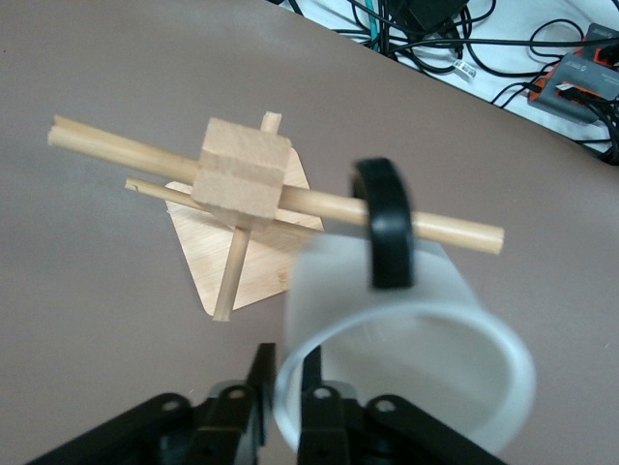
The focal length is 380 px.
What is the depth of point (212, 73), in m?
0.443
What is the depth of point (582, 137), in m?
0.522
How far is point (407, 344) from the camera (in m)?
0.207
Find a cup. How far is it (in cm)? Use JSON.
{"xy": [422, 343], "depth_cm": 20.4}
